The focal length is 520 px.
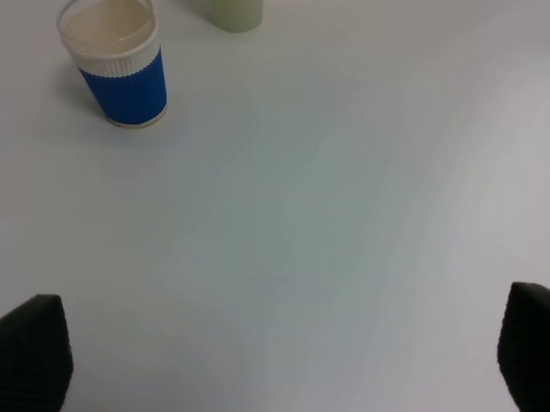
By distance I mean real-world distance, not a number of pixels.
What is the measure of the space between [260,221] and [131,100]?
0.501 feet

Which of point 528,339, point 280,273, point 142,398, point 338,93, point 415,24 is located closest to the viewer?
point 528,339

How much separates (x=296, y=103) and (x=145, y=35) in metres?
0.148

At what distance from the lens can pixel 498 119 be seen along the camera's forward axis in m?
0.465

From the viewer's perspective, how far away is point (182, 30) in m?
0.554

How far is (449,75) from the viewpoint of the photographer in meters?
0.503

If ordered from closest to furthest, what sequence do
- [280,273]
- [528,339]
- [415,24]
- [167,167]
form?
[528,339] → [280,273] → [167,167] → [415,24]

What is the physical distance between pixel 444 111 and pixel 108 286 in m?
0.325

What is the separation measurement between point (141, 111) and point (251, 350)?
0.233 m

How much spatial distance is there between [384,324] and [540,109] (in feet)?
0.873

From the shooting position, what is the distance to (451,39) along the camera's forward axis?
53.5 cm

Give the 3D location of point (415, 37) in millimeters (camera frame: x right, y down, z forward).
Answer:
(148, -178, 539)

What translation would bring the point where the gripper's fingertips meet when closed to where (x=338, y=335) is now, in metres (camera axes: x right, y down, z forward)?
(0.039, 0.053, 0.226)

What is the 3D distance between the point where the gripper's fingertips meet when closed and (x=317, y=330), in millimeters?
235

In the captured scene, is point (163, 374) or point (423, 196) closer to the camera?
point (163, 374)

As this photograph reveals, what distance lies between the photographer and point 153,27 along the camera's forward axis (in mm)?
413

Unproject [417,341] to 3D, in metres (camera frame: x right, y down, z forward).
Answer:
(0.095, 0.087, 0.342)

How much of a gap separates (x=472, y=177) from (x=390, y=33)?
201 mm

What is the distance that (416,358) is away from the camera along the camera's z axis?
0.335 metres

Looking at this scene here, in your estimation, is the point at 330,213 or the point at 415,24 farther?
the point at 415,24

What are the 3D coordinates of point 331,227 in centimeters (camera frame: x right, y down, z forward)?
(4.5, 1.4, 39.8)

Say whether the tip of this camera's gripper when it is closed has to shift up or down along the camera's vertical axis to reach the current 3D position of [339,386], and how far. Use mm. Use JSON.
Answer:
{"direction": "down", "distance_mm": 80}

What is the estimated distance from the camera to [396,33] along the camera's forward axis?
21.45 inches

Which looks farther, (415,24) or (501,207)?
(415,24)

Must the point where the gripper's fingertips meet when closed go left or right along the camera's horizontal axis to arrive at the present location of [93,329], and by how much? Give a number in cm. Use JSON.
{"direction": "left", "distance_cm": 12.6}

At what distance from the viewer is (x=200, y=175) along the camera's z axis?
0.432 metres

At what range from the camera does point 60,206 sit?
1.362ft
